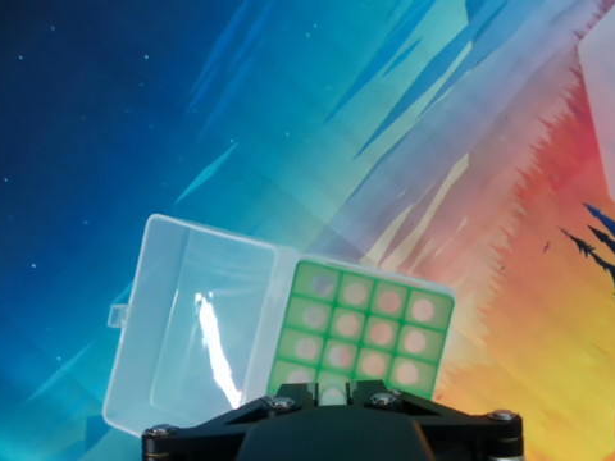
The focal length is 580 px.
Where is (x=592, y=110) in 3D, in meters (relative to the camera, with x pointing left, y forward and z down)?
(-0.205, 0.408, -0.086)

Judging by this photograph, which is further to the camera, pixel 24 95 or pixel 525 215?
pixel 24 95

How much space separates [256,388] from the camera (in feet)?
1.417

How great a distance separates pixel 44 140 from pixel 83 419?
0.214 m

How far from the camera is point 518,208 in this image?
0.419m

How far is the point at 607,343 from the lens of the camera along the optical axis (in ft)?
1.358

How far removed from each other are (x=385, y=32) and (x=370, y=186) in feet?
0.371

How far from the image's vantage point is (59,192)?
17.79 inches

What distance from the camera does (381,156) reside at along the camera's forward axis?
42.8 centimetres

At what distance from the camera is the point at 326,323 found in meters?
0.268

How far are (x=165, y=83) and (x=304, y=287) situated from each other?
23.9cm

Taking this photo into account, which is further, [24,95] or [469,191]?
[24,95]

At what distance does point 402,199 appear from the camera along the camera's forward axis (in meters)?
0.427

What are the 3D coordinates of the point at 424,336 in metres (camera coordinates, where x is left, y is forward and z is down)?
(-0.054, 0.262, 0.048)

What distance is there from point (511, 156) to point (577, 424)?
8.00 inches

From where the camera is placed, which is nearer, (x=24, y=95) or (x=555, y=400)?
(x=555, y=400)

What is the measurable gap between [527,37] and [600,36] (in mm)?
54

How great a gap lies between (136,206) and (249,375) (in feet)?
0.503

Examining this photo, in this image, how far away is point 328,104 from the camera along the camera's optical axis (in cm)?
43.1

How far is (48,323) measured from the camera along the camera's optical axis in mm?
453

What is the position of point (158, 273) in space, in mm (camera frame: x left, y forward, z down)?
(108, 427, 31)
